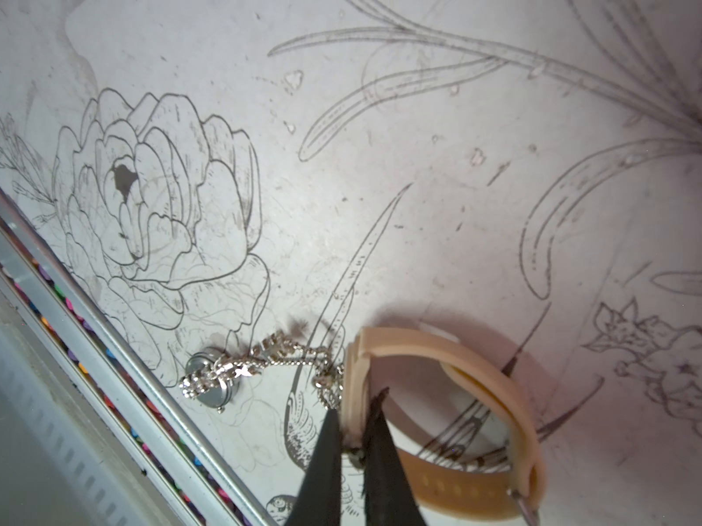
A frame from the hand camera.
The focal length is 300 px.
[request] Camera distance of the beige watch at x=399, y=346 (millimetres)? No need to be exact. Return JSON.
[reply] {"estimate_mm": 88}
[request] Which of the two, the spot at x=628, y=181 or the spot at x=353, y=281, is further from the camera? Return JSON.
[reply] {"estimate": "spot at x=353, y=281"}
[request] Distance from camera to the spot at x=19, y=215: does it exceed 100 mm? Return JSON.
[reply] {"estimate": true}
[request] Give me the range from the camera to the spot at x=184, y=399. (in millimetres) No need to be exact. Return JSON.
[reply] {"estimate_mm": 157}
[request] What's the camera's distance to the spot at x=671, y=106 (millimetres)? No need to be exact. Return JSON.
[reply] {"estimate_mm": 69}
